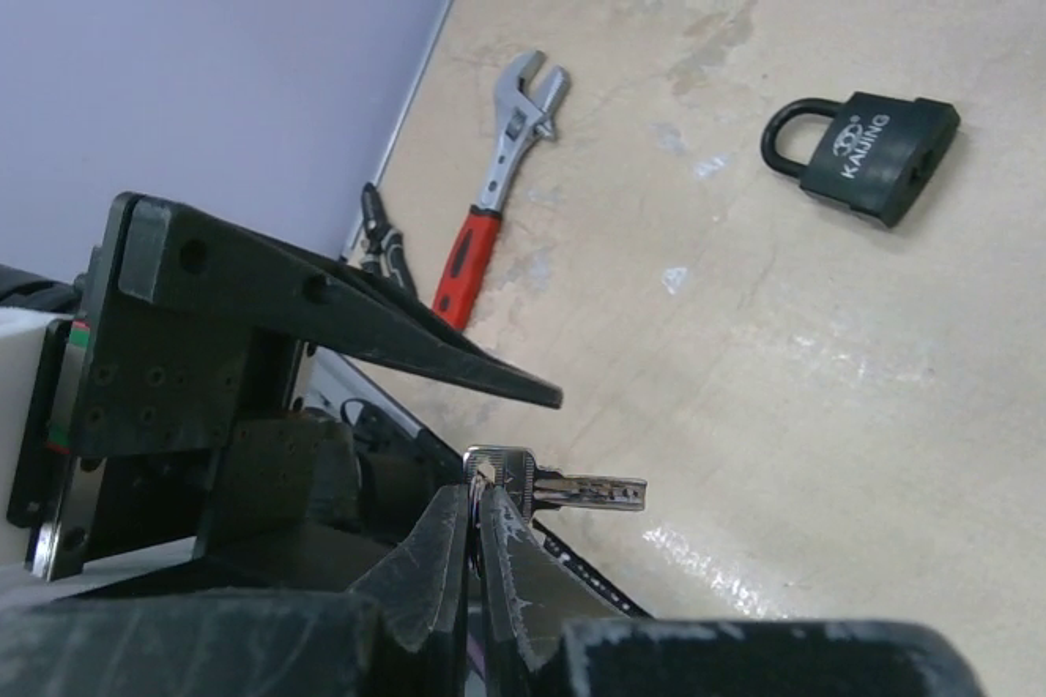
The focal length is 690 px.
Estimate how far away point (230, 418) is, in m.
0.189
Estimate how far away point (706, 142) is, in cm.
41.3
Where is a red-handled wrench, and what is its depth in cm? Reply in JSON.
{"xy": [525, 122], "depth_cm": 50.4}
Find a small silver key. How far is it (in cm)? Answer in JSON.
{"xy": [539, 488], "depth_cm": 15.4}
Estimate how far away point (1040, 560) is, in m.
0.278
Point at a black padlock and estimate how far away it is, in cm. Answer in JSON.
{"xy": [887, 137], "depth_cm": 31.7}
